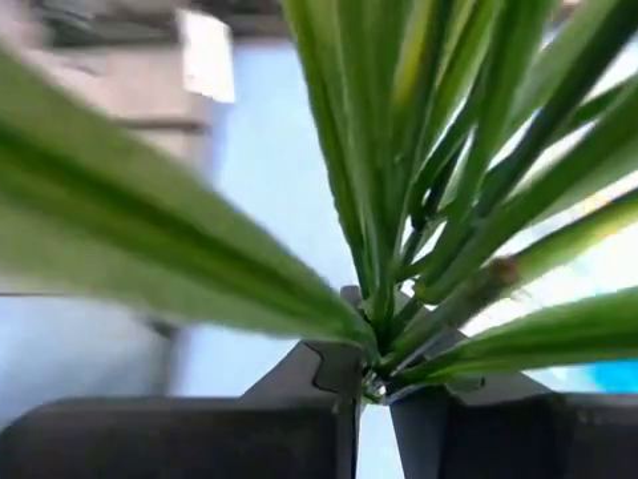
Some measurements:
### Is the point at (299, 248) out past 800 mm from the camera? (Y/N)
N

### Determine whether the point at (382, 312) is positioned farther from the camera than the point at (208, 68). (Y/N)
N

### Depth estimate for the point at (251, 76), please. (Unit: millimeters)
around 623 mm

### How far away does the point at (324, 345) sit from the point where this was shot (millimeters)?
around 74 mm

